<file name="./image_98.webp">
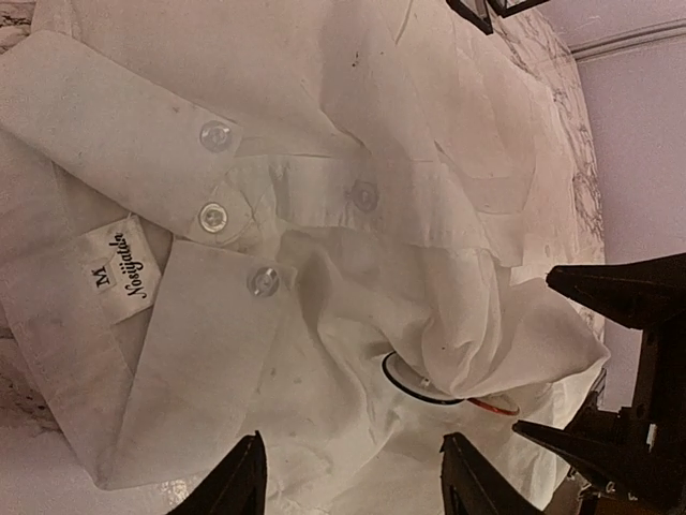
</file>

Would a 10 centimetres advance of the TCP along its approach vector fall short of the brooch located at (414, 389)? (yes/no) no
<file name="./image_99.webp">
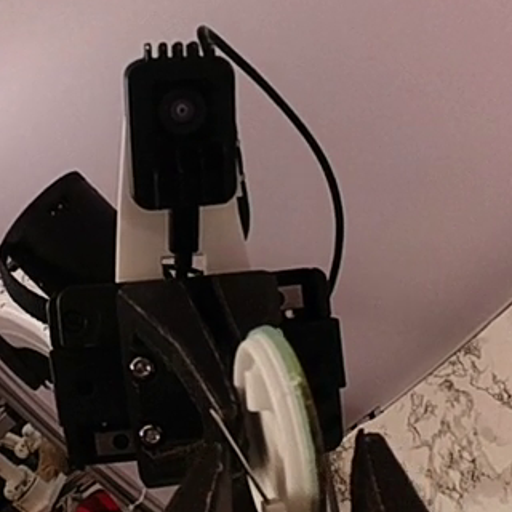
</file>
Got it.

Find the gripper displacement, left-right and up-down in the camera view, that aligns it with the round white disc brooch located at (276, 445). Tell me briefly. Roughly 0.2 centimetres to the left and 1.1 centimetres up.
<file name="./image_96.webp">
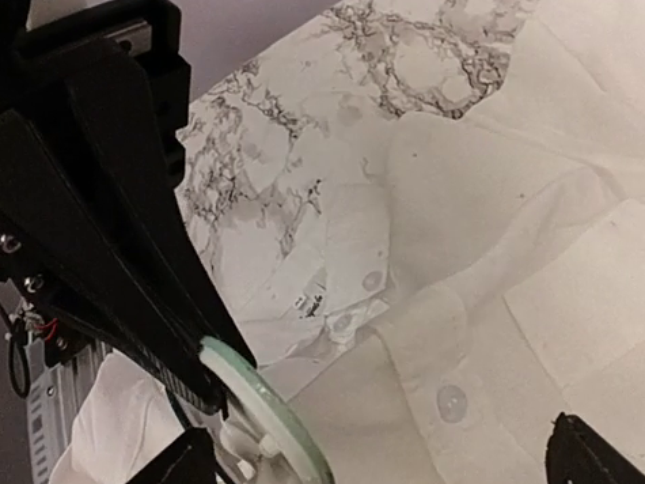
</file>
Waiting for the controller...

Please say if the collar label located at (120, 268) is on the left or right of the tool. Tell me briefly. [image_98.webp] Confirmed: left.
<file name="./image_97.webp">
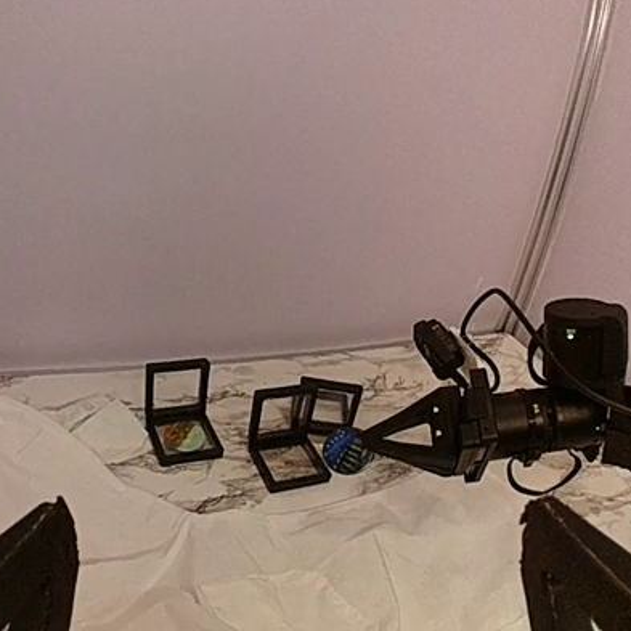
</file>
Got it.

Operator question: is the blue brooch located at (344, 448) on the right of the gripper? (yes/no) yes
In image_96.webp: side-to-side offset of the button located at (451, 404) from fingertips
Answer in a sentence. My estimate is 3.9 centimetres to the right.
